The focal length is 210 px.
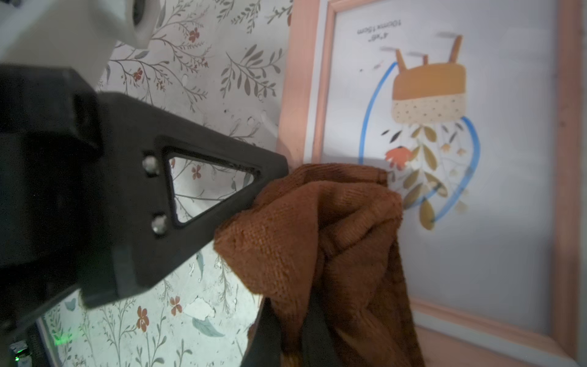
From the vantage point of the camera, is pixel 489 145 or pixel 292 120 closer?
pixel 489 145

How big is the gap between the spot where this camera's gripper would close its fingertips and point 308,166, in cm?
6.1

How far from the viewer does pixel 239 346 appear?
0.14 m

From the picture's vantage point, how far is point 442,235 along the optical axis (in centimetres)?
9.9

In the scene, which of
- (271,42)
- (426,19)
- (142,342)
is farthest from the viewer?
(142,342)

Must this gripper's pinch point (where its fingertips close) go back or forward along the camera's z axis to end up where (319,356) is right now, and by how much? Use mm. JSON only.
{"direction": "back", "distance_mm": 37}

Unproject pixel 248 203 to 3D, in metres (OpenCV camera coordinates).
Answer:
(-0.021, 0.011, 0.103)

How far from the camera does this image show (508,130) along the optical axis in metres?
0.09

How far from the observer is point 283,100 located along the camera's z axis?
0.15 m

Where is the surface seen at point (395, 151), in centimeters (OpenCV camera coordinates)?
(5.7, -1.4, 11.2)

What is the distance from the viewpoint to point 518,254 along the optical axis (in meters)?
0.09

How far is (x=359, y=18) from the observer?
0.424 feet

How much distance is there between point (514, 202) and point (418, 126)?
0.165 ft

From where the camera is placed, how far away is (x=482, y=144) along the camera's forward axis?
0.10 m

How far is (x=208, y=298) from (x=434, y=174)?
0.559 feet

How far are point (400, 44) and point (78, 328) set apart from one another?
1.290 feet

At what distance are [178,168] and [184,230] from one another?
0.13 metres

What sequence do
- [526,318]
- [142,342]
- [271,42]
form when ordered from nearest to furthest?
[526,318] < [271,42] < [142,342]

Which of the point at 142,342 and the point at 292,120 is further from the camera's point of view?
the point at 142,342

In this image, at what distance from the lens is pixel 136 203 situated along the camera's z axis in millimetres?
66

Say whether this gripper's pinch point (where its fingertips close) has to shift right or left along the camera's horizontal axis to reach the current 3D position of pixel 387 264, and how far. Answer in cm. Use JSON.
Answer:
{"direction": "right", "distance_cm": 4.7}

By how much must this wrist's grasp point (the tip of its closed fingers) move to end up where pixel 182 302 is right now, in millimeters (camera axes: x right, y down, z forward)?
(-89, 43, 72)

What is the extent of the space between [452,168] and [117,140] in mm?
138

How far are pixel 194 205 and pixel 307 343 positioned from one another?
144 millimetres

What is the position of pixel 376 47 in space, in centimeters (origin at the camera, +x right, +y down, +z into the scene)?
(5.1, -7.4, 12.3)

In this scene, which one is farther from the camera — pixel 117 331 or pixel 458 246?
pixel 117 331

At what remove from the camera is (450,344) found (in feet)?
0.31
